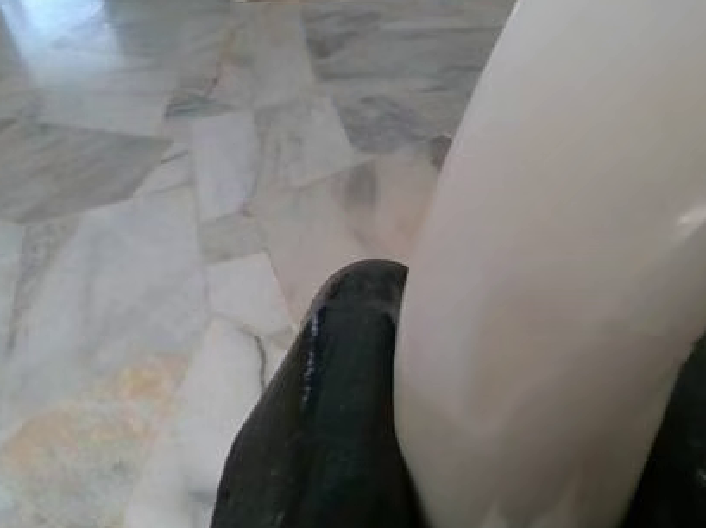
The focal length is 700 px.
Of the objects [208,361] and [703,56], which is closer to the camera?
[703,56]

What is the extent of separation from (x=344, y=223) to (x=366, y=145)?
0.779 feet

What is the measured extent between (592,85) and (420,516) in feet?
0.162

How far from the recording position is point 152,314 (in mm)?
1121

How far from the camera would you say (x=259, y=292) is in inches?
44.57

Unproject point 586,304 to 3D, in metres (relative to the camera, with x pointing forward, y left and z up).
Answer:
(0.079, -0.027, -0.005)

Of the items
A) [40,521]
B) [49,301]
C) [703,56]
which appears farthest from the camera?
[49,301]

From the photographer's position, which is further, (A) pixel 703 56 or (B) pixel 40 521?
(B) pixel 40 521

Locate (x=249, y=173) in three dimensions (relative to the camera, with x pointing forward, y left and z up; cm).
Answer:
(137.6, 19.7, 17.3)

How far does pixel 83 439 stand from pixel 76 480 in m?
0.063

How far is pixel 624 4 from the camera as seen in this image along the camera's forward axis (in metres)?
0.071

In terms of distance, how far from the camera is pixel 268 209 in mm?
1288

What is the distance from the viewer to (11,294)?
3.931ft

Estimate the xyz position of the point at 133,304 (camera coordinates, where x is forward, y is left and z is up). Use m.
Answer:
(1.146, 0.349, -0.066)

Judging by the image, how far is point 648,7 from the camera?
68mm

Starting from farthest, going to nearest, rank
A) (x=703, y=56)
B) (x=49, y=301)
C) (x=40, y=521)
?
(x=49, y=301), (x=40, y=521), (x=703, y=56)

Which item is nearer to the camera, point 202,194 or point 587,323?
point 587,323

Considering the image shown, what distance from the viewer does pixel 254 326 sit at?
3.532 feet

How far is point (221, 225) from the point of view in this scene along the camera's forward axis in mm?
1269

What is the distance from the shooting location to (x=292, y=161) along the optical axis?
139.0 cm

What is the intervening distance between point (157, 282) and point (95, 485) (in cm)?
36.9

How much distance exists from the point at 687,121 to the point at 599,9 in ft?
0.052
